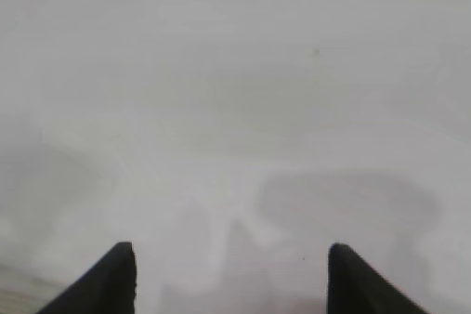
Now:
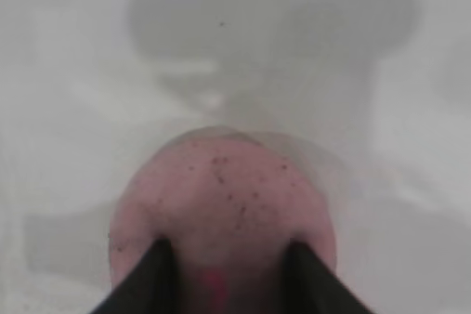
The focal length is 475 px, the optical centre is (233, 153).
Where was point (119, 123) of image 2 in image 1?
out of view
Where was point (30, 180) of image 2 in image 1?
out of view
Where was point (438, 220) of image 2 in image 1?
out of view
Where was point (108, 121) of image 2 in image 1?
out of view
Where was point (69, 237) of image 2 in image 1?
out of view
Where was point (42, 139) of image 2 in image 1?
out of view
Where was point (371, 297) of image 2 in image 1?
out of view
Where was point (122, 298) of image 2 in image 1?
on the gripper
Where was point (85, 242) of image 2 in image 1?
out of view
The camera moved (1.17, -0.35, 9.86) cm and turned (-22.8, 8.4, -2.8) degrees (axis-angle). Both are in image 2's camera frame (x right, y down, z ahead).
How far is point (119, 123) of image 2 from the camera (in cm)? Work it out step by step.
Match in image 1: out of view, so can't triangulate
Depth: about 17.6 cm
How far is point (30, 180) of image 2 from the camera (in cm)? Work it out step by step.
Match in image 1: out of view, so can't triangulate
Depth: about 18.5 cm
